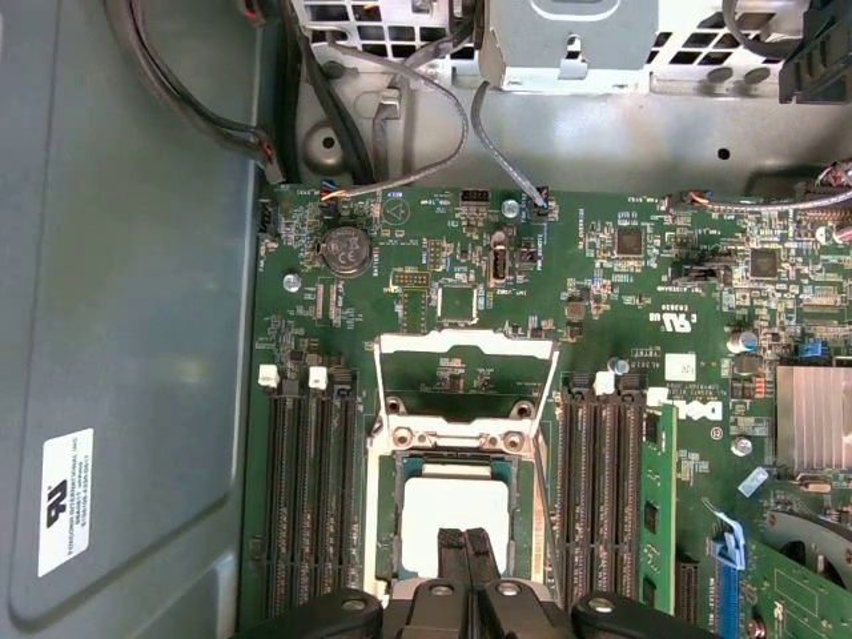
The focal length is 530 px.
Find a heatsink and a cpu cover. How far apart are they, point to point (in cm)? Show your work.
Heatsink: at (814, 418), depth ~ 20.9 cm
Cpu cover: at (466, 340), depth ~ 22.3 cm
Difference in the image plane ~ 14.2 cm
Depth difference = 22.3 - 20.9 = 1.4 cm
Straight-line distance = sqrt(difference in the image plane**2 + depth difference**2) = sqrt(14.2**2 + 1.4**2) = 14.3 cm
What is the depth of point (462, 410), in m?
0.226
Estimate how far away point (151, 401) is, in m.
0.156
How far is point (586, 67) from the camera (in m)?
0.150
